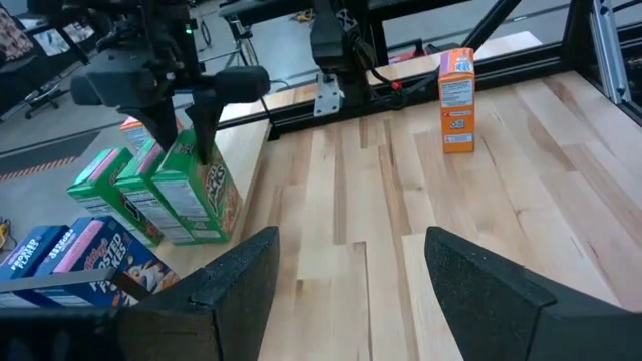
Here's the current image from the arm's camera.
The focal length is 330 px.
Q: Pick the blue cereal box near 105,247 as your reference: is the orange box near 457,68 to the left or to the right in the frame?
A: Right.
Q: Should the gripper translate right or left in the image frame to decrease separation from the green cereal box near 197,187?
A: Left.
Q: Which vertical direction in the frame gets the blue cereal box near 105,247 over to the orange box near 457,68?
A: Up.
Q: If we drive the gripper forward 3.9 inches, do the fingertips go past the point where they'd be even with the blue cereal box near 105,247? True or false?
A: False.
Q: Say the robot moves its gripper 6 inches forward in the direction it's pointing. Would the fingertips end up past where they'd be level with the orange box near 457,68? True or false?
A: False.
